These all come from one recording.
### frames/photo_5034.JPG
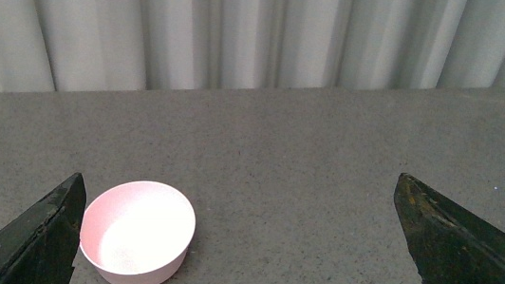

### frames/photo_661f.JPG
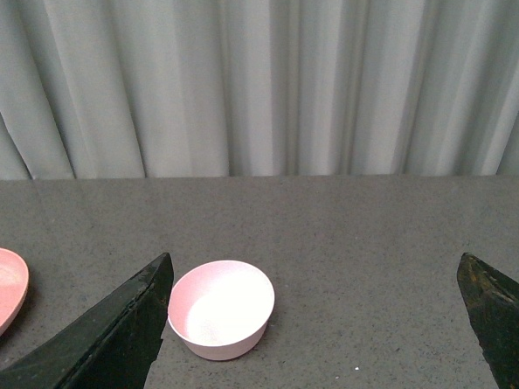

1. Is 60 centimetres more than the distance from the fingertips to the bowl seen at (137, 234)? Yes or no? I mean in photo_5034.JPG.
yes
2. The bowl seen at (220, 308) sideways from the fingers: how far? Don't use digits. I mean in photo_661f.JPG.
eight centimetres to the left
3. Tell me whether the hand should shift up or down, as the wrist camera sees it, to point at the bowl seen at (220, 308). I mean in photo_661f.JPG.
down
